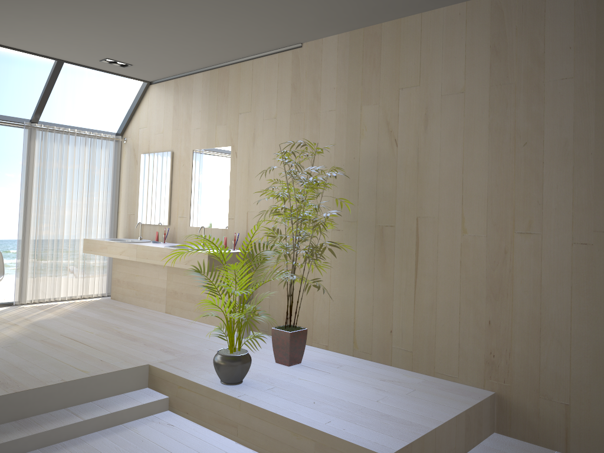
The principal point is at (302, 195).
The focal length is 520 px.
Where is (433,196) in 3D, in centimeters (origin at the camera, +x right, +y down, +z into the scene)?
(98, 1, 391)

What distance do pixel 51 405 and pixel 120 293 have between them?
10.6ft

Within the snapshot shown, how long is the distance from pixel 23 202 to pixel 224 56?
112 inches

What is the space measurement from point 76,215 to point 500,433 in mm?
5176

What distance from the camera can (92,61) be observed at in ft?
18.8

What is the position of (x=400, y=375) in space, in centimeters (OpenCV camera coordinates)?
(73, 132, 383)

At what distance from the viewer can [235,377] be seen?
11.3 feet

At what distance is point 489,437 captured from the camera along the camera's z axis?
135 inches

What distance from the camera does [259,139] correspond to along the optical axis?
5195 mm

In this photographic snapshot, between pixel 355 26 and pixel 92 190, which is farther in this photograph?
pixel 92 190

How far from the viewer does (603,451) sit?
3.09 metres

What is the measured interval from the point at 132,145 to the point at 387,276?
13.5ft

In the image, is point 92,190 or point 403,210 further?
point 92,190

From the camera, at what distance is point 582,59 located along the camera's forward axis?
10.8ft

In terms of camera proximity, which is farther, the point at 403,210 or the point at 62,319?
the point at 62,319

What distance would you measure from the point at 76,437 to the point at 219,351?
3.23 ft

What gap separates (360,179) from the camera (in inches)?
172

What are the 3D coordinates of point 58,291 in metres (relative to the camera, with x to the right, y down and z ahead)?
(-2.92, 1.15, 6.24)

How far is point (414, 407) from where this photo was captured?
3.19 metres

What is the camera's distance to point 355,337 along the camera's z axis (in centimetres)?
430

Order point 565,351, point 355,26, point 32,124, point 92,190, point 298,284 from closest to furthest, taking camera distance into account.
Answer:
point 565,351, point 355,26, point 298,284, point 32,124, point 92,190

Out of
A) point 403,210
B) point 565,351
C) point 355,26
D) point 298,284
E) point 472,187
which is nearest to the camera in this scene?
point 565,351

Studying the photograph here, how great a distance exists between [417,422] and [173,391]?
1.71 metres
